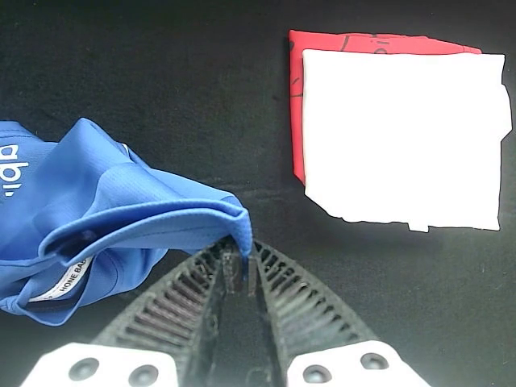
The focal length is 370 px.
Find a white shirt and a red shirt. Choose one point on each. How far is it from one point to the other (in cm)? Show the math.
White shirt: pixel (399, 137), depth ≈ 29.7 cm
Red shirt: pixel (297, 89), depth ≈ 31.4 cm
Difference across the image ≈ 9.1 cm
Depth difference = 31.4 − 29.7 = 1.7 cm
Straight-line distance = √(difference across the image² + depth difference²) = √(9.1² + 1.7²) = 9.3 cm
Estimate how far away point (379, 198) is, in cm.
29.0
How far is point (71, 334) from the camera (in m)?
0.29
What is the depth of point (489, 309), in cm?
34.1
